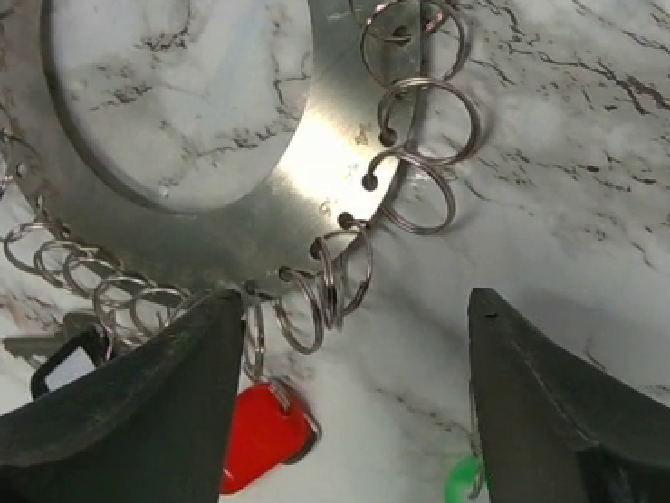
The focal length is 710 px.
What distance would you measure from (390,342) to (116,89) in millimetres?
103

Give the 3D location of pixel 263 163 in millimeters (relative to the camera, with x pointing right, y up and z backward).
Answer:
(-18, 23, -184)

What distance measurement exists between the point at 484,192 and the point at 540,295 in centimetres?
2.6

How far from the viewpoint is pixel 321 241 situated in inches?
6.87

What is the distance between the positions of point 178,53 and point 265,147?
3.5cm

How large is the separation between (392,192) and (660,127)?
61 millimetres

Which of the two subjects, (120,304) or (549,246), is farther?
(120,304)

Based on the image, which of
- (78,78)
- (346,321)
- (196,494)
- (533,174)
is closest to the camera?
(196,494)

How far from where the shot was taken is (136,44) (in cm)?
19.2

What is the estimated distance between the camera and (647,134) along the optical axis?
138mm

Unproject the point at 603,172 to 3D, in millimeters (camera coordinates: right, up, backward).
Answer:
(56, 16, -144)

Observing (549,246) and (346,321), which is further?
(346,321)

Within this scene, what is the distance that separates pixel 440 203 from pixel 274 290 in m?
0.05

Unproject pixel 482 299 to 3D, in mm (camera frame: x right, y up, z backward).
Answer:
(28, -9, -134)

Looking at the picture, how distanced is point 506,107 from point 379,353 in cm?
7.0

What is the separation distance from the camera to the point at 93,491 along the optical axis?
7.5cm

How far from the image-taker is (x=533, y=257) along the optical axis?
157mm

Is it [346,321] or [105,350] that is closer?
[346,321]

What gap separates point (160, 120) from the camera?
0.20 m

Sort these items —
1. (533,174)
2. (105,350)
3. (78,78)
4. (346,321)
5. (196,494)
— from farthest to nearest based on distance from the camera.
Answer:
(105,350) → (78,78) → (346,321) → (533,174) → (196,494)

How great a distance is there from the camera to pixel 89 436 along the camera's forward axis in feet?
0.26

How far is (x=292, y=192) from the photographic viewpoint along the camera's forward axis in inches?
6.95

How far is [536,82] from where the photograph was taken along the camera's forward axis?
5.74 inches
